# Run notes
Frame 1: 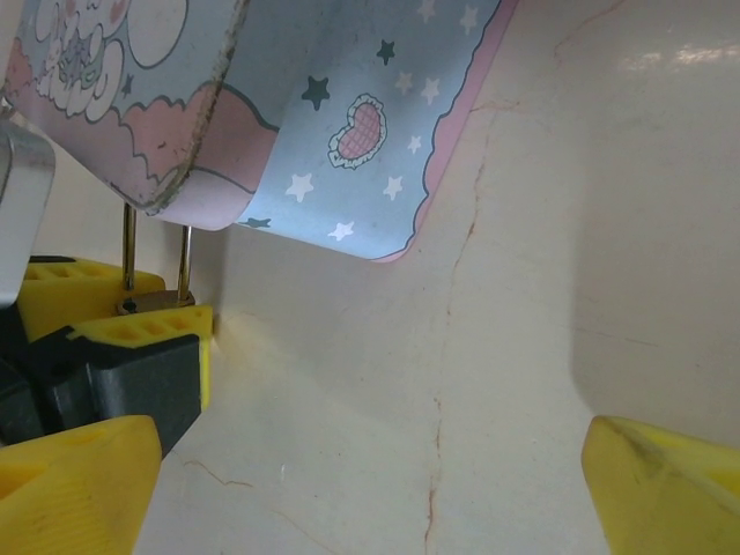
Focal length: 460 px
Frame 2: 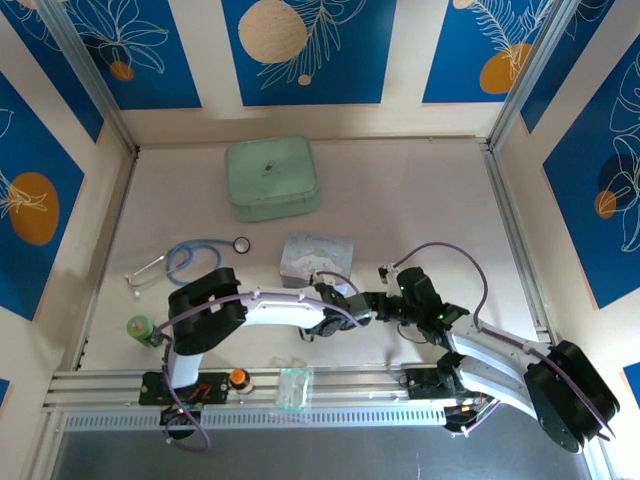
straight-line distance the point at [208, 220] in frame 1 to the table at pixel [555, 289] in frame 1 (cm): 7.9
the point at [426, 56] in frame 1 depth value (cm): 10.9
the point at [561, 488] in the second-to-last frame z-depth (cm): 10.1
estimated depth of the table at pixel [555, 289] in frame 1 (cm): 10.7
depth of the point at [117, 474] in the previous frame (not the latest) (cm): 8.0
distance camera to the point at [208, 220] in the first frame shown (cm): 8.9
